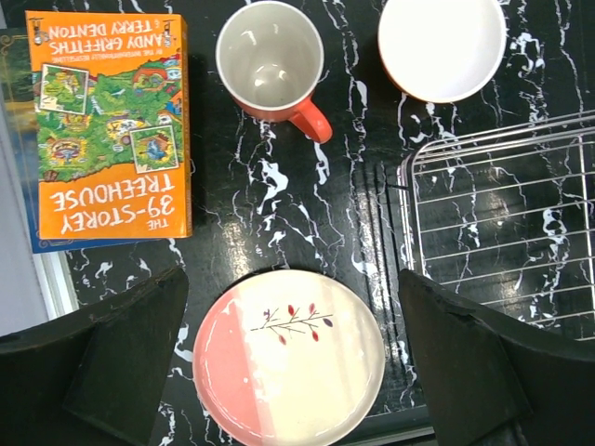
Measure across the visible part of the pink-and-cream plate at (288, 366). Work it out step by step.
Physical size ≈ 20.8 cm
Edges: (193, 358), (384, 358)
Size in the image = 384 - 193 = 191 px
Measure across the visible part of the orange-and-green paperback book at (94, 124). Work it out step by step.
Physical size ≈ 13.0 cm
Edges: (39, 126), (187, 121)
Size in the image = √((187 - 39)² + (126 - 121)²) = 148 px
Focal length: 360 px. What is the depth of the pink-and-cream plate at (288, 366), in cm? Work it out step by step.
Depth = focal length × physical size / size in the image = 360 × 20.8 / 191 = 39.2 cm
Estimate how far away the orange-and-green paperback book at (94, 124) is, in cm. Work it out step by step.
Depth = focal length × physical size / size in the image = 360 × 13.0 / 148 = 31.6 cm
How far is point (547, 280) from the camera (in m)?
0.410
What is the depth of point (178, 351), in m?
0.401
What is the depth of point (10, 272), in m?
0.385
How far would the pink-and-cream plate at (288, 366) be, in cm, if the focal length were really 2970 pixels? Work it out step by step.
Depth = focal length × physical size / size in the image = 2970 × 20.8 / 191 = 323.4 cm
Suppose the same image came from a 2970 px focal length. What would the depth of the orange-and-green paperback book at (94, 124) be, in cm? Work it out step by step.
Depth = focal length × physical size / size in the image = 2970 × 13.0 / 148 = 260.9 cm
